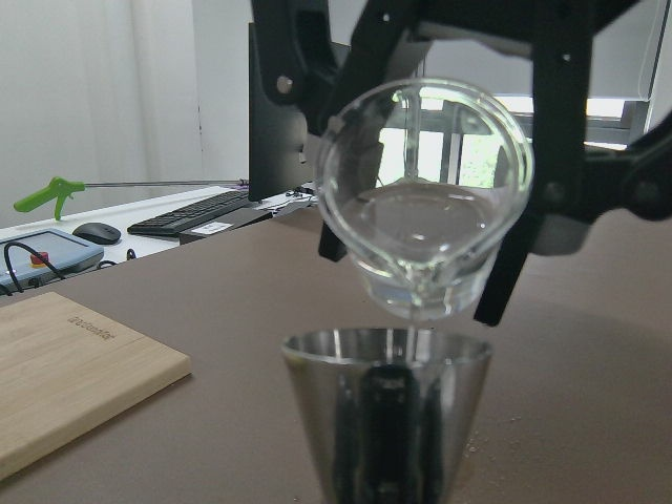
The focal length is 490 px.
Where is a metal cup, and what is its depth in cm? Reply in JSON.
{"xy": [389, 396], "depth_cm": 11.0}
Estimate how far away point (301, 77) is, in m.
0.177
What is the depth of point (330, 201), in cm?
14.0
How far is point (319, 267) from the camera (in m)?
0.700
